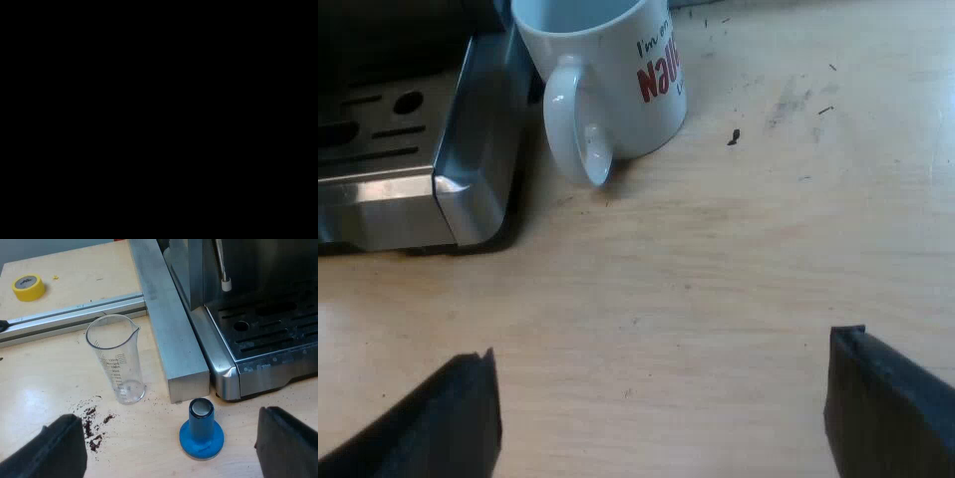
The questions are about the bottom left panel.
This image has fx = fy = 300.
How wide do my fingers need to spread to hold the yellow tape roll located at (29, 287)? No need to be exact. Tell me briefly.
Around 0.05 m, I'd say.

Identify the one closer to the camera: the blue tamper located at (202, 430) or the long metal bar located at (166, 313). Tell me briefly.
The blue tamper, I think.

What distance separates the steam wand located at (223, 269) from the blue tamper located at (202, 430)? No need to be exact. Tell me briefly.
It comes to 0.20 m.

